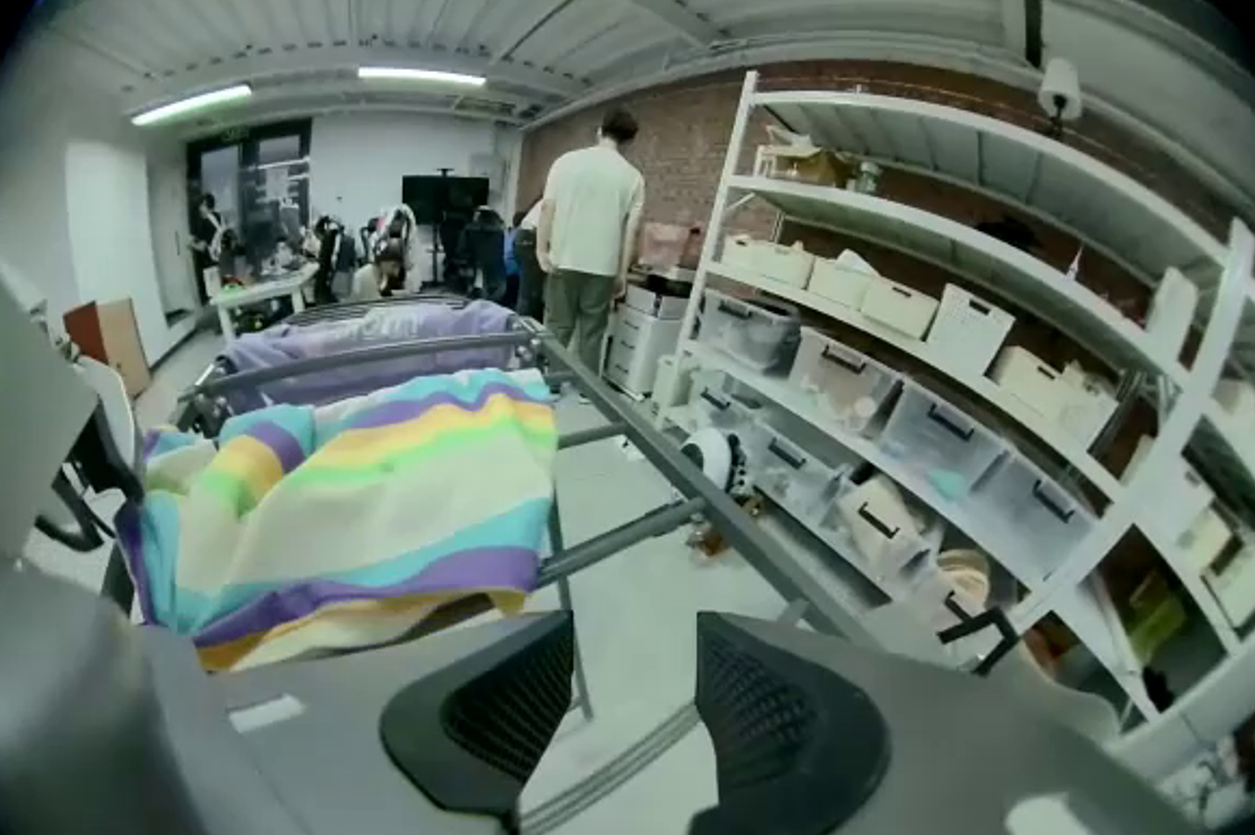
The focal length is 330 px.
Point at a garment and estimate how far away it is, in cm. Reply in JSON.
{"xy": [576, 299], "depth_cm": 193.8}
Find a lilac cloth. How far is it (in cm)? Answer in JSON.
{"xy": [442, 323], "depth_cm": 45.0}
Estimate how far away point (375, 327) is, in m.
0.394
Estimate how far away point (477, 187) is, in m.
3.667
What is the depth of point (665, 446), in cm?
28.3
